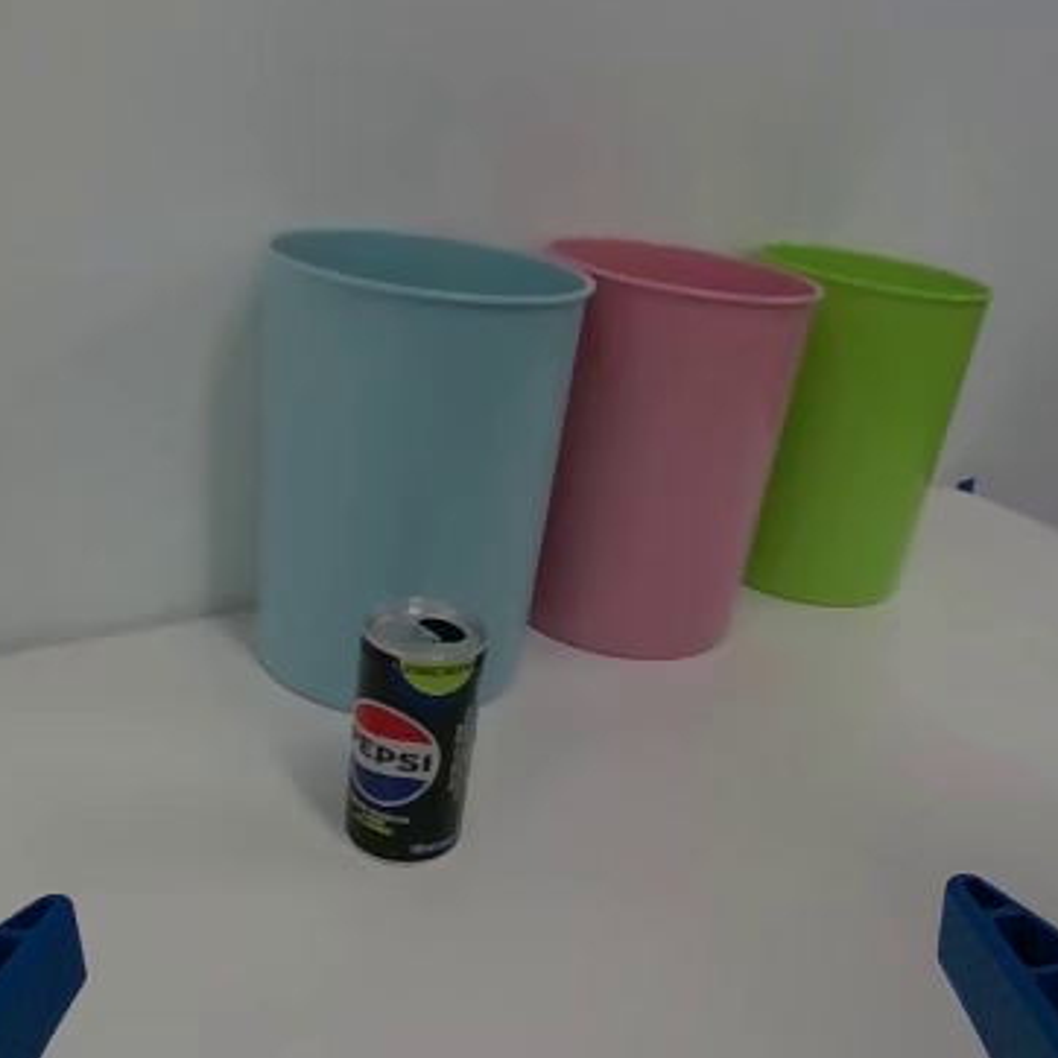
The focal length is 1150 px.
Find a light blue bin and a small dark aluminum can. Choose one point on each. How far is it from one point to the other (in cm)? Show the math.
Light blue bin: pixel (407, 460), depth ≈ 53.7 cm
Small dark aluminum can: pixel (413, 732), depth ≈ 46.5 cm
Gap in the image plane ≈ 11.9 cm
Depth gap = 53.7 - 46.5 = 7.2 cm
Total distance = √(gap in the image plane² + depth gap²) = √(11.9² + 7.2²) = 13.9 cm
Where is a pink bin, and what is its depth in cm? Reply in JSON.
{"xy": [679, 442], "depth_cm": 63.6}
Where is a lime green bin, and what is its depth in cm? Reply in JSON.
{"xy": [860, 419], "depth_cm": 73.6}
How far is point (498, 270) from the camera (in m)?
0.635
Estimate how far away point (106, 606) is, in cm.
63.4
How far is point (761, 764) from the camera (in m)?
0.602
